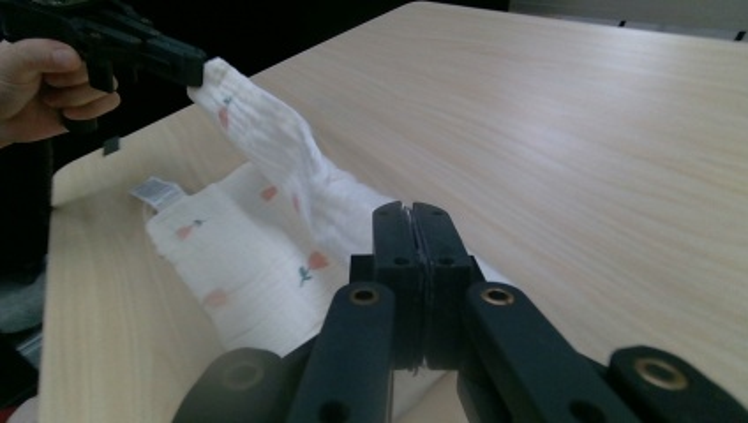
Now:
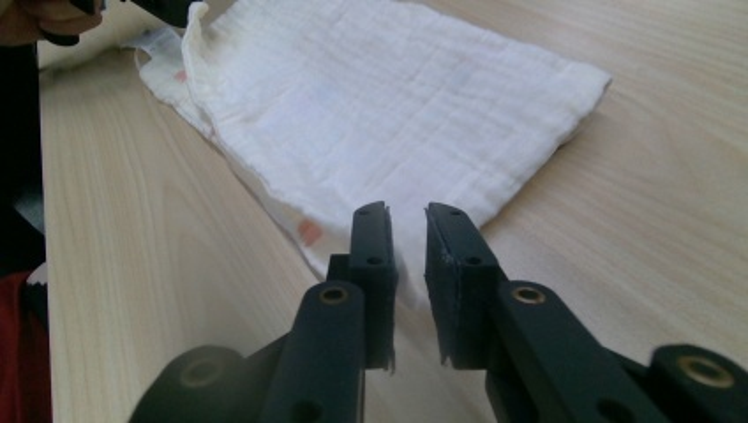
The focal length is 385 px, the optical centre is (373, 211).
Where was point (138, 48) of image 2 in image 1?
[146, 202]
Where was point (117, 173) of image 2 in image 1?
[113, 331]
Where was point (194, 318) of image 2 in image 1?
out of view
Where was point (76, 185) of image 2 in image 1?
[74, 341]
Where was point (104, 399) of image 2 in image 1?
out of view
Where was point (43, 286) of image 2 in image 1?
out of view
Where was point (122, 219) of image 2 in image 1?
[114, 383]
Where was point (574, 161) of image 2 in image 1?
hidden
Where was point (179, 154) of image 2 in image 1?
[171, 316]
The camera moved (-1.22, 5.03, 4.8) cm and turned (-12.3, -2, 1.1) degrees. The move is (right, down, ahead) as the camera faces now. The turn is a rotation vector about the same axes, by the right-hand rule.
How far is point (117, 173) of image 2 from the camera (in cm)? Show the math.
In image 1: (113, 331)
Lens distortion: small
Corrected for the turn = (113, 331) rotated by (12.3, 2, -1.1) degrees = (144, 248)
Shift in y = 248 - 173 = 75 px
Pixels from centre = 248 - 211 = 37 px
Depth = (focal length * move down - pixels from centre * move ahead) / shift = (385 * 5.03 - 37 * 4.8) / 75 = (1936.55 - 177.6) / 75 = 1758.95 / 75 = 23.5 cm
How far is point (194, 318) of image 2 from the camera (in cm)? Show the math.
In image 1: out of view, so can't triangulate
Estimated depth ~ 15.4 cm
